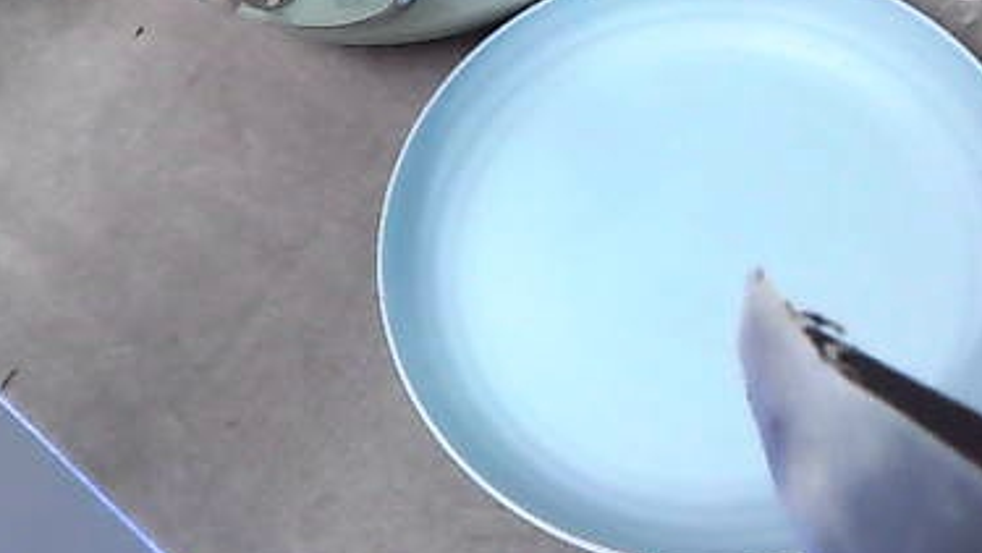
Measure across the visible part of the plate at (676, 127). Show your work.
Actual span ≈ 19.9 cm
Opposite edges: (438, 439), (979, 66)
Span in pixels = √((979 - 438)² + (439 - 66)²) = 657 px
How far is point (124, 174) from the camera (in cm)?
48.9
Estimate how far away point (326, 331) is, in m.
0.422
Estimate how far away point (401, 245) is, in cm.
40.6
